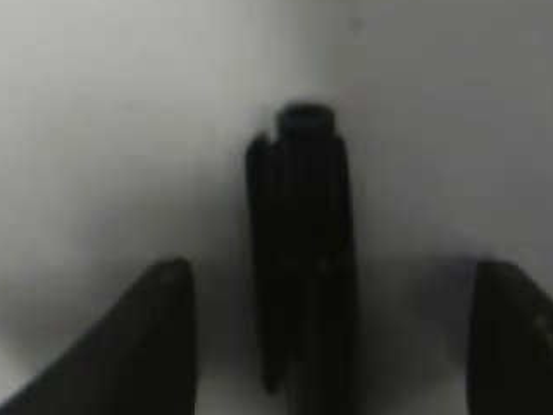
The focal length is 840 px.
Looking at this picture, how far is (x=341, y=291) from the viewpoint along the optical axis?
0.114 metres

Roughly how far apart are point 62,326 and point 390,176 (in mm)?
51

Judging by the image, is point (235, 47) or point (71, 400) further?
point (235, 47)

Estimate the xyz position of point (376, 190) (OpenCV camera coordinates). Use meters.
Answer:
(0.014, -0.002, 0.115)

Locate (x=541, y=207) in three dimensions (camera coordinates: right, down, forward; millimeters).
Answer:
(37, 0, 117)

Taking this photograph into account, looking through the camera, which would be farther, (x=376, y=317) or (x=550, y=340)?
(x=376, y=317)

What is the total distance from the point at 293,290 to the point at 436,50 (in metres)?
0.036

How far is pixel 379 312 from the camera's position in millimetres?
124

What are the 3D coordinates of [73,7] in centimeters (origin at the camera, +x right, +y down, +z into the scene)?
(-2.5, -2.5, 10.4)

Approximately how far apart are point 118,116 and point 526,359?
58 millimetres

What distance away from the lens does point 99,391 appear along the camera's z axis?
0.286 ft

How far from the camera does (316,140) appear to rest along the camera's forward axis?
0.105 meters

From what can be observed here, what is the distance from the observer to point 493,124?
11.1 centimetres

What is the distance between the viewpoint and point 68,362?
0.305ft

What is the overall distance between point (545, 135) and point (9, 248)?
74 mm

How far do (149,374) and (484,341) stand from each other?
0.043 meters

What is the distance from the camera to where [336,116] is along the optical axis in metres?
0.110

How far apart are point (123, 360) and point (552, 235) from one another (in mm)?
61

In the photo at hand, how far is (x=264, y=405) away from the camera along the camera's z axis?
0.131 metres

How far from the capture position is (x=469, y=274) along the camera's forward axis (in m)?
0.121
